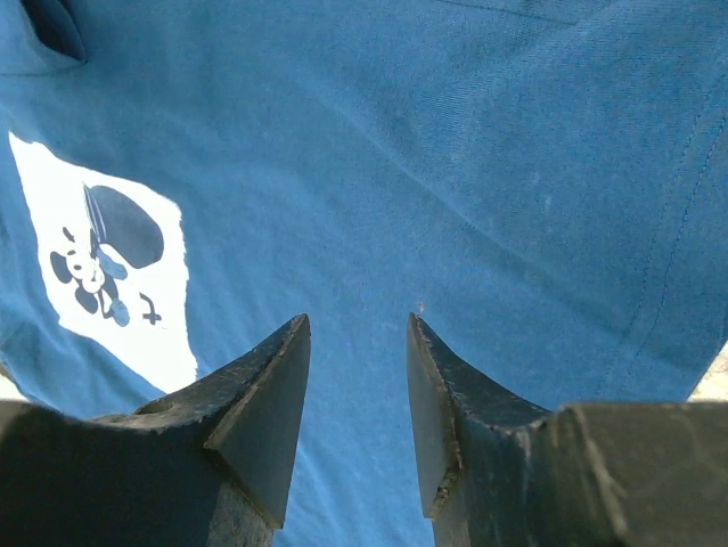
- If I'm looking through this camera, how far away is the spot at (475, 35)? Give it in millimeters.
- The estimated depth of the spot at (475, 35) from the camera is 148 mm.
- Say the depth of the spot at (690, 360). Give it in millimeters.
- The spot at (690, 360) sits 148 mm from the camera.
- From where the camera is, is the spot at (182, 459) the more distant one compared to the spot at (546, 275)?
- No
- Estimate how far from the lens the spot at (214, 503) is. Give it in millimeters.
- The spot at (214, 503) appears at a camera distance of 67 mm.
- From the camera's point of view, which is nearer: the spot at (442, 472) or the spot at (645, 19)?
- From the camera's viewpoint, the closer of the spot at (442, 472) and the spot at (645, 19) is the spot at (442, 472).
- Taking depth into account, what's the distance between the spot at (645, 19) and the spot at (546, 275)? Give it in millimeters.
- The distance from the spot at (645, 19) to the spot at (546, 275) is 84 mm.
